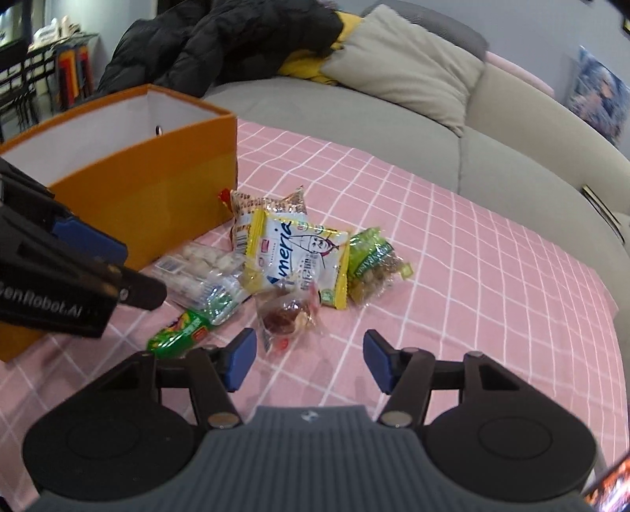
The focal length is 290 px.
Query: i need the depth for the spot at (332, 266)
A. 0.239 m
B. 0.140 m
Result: A.
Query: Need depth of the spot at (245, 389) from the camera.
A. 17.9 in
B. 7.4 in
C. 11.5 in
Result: B.
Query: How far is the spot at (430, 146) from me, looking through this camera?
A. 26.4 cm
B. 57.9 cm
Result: B.
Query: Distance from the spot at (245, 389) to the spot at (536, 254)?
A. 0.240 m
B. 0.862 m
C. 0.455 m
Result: C.
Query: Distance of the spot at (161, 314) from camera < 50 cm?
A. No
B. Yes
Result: B.
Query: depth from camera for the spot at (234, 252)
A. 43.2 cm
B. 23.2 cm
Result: B.
